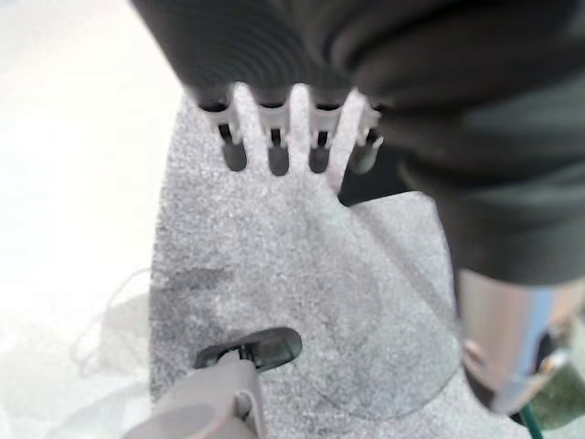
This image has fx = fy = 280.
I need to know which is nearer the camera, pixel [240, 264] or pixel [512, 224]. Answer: pixel [512, 224]
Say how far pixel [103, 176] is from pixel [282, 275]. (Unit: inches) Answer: 16.3
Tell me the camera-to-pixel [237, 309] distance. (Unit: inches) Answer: 22.5
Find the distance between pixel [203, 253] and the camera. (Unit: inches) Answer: 22.9
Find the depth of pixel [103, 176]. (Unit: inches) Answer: 22.5
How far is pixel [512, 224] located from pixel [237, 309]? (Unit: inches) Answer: 22.3
